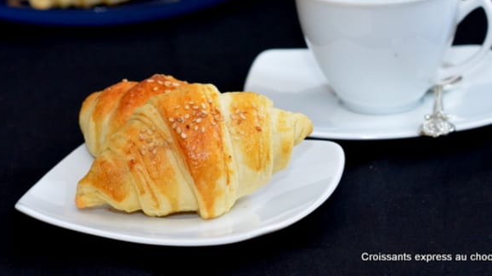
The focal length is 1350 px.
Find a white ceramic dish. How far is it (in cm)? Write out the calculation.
Position in the image: (189, 227)
Endpoints: (18, 209), (334, 188)
Size in pixels = sqrt((334 - 18)^2 + (209 - 188)^2) = 317 px
Physical size ≈ 14.1 cm
Distance = focal length * physical size / size in pixels = 1350 * 14.1 / 317 = 60.0 cm
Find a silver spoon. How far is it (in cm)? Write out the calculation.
Position in the image: (438, 114)
Endpoints: (432, 137), (448, 77)
Size in pixels = sqrt((448 - 432)^2 + (137 - 77)^2) = 62 px
Physical size ≈ 3.0 cm
Distance = focal length * physical size / size in pixels = 1350 * 3.0 / 62 = 65.3 cm
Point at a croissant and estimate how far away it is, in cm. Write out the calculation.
Position in the image: (192, 153)
Endpoints: (76, 187), (309, 119)
Size in pixels = sqrt((309 - 76)^2 + (187 - 119)^2) = 243 px
Physical size ≈ 10.8 cm
Distance = focal length * physical size / size in pixels = 1350 * 10.8 / 243 = 60.0 cm
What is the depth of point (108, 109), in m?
0.645
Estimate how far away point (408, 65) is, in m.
0.674
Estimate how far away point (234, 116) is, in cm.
60.4
